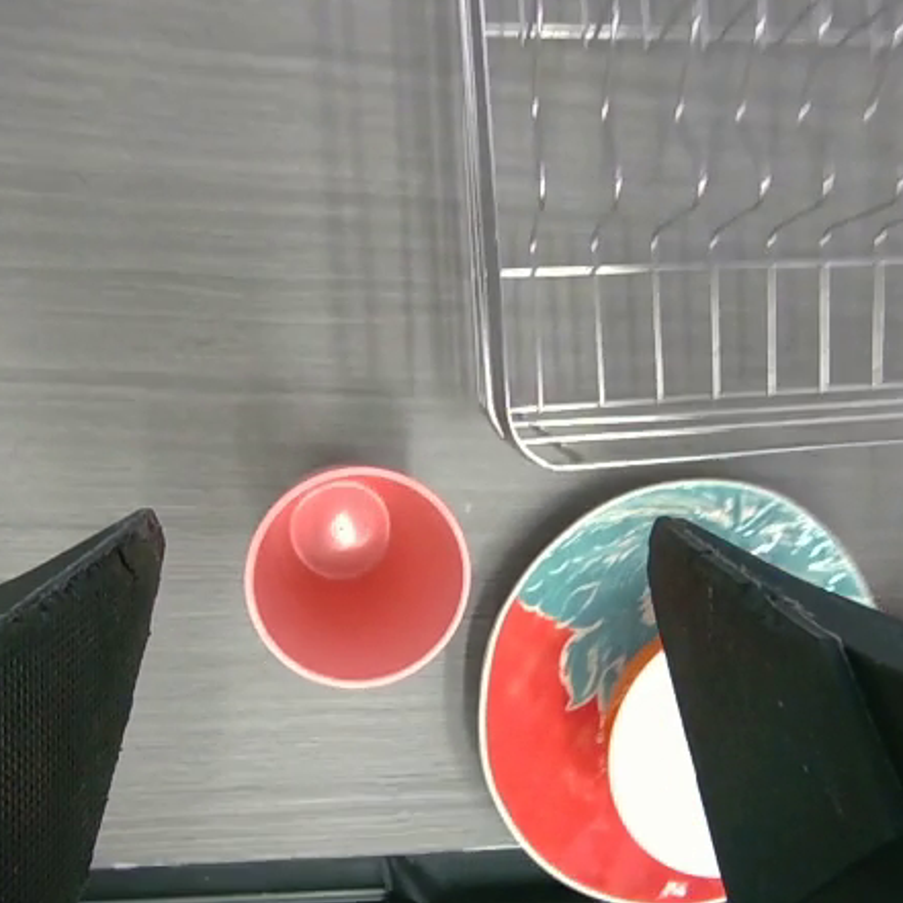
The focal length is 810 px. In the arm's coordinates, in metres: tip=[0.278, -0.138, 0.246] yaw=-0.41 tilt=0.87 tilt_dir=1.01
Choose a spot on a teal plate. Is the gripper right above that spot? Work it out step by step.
Teal plate: at (564, 660)
Where the gripper would land: (331, 464)
Offset right in the picture ≈ 0.113 m
Offset up in the picture ≈ -0.096 m
Picture right, in the arm's axes = (cos(yaw), sin(yaw)) = (cos(-0.41), sin(-0.41)) = (0.917, -0.399)
Picture up, in the arm's axes = (-sin(yaw), cos(yaw)) = (0.399, 0.917)
Move = offset right × picture right + offset up × picture up = 0.113 × (0.917, -0.399) + (-0.096) × (0.399, 0.917) = (0.065, -0.133) m
Goal = tip + move = (0.278, -0.138) + (0.065, -0.133) = (0.343, -0.271) m
Distance to move = √(0.065² + (-0.133)²) = 0.148 m
Lined up (within 0.02 m)? 0.148 ≥ 0.02, so no
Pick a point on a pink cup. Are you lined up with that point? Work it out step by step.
Pink cup: at (361, 578)
Where the gripper would land: (331, 464)
Offset right in the picture ≈ 0.013 m
Offset up in the picture ≈ -0.052 m
Picture right, in the arm's axes = (cos(yaw), sin(yaw)) = (cos(-0.41), sin(-0.41)) = (0.917, -0.399)
Picture up, in the arm's axes = (-sin(yaw), cos(yaw)) = (0.399, 0.917)
Move = offset right × picture right + offset up × picture up = 0.013 × (0.917, -0.399) + (-0.052) × (0.399, 0.917) = (-0.009, -0.053) m
Goal = tip + move = (0.278, -0.138) + (-0.009, -0.053) = (0.269, -0.191) m
Distance to move = √((-0.009)² + (-0.053)²) = 0.054 m
Lined up (within 0.02 m)? 0.054 ≥ 0.02, so no
